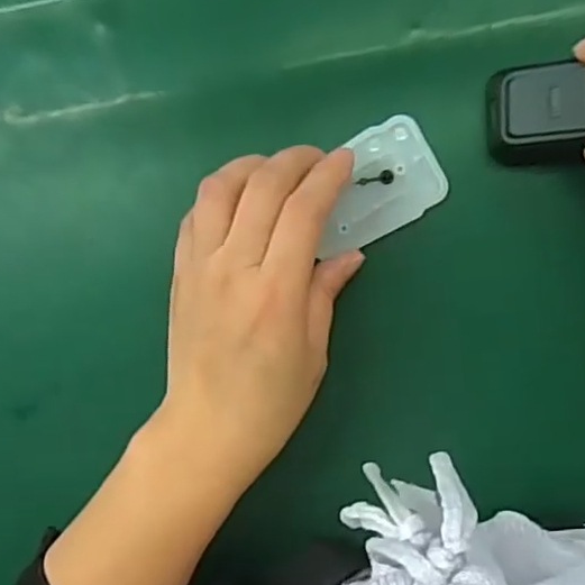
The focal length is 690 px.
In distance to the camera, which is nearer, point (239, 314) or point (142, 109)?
point (239, 314)

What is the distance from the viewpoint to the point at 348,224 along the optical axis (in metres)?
0.327

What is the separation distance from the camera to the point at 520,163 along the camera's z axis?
320 mm

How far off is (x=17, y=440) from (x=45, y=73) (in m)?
0.176

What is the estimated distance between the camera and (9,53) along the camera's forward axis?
33.1 cm

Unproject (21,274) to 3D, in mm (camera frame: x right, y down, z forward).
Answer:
(-131, -7, 341)

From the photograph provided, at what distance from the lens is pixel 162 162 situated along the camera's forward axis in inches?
13.32

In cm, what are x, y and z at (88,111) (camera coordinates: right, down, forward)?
(-9.5, -8.2, 33.3)

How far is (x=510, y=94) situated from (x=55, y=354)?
0.244m

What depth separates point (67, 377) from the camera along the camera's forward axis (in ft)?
1.131

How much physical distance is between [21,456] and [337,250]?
18.6 cm

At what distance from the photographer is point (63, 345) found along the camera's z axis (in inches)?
13.56

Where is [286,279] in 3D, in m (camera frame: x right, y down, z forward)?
(-0.002, -0.004, 0.275)

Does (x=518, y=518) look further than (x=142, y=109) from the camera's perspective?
No

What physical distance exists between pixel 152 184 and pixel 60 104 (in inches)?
2.16

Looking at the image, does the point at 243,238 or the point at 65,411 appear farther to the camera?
the point at 65,411

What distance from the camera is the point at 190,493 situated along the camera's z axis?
268 mm

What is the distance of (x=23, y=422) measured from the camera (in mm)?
343

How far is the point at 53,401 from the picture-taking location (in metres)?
0.345

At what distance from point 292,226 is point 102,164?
0.112 meters

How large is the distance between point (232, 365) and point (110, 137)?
135 mm
